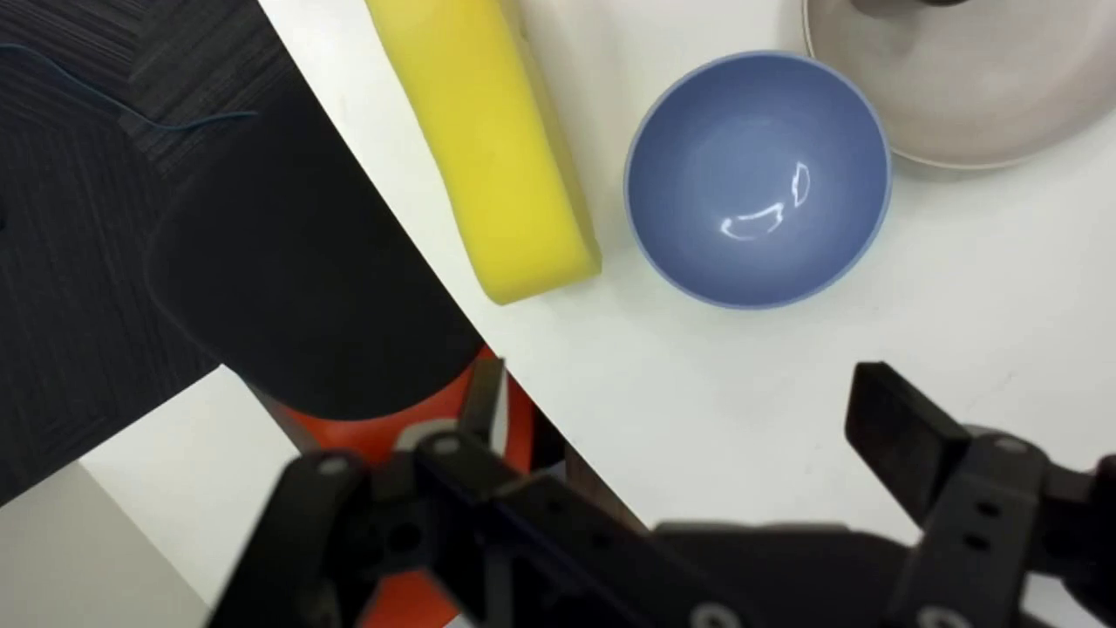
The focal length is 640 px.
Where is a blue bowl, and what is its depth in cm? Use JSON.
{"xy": [755, 175], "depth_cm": 43.5}
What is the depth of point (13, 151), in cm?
127.4
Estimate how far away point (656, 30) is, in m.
0.44
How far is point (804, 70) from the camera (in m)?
0.36
